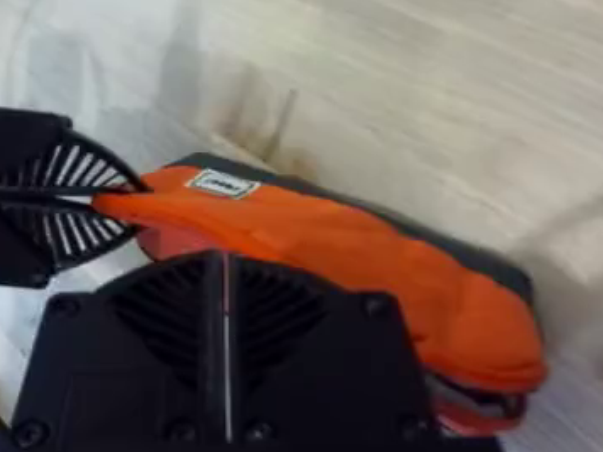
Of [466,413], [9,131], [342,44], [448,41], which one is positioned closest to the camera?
[466,413]

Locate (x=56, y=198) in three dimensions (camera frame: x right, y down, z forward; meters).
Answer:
(-0.120, -0.013, 0.291)

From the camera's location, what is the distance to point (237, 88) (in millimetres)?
370

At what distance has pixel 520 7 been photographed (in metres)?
0.304

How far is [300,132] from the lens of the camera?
1.157ft

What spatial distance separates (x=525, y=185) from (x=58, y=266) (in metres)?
0.225

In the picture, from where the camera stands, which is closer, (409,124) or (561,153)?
(561,153)

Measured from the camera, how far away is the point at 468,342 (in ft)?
0.804

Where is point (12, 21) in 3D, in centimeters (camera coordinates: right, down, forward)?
(-22.7, -16.2, 46.0)

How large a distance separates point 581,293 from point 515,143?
0.074m

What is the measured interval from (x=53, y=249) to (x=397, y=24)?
0.687 ft

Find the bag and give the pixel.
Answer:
(344, 256)

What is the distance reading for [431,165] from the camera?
12.69 inches

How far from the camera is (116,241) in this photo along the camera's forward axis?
30.7 centimetres

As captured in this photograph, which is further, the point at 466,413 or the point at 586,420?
the point at 586,420

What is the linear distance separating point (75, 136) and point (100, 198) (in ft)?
0.107

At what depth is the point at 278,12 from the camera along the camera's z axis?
1.177 ft

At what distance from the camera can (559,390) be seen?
11.77 inches
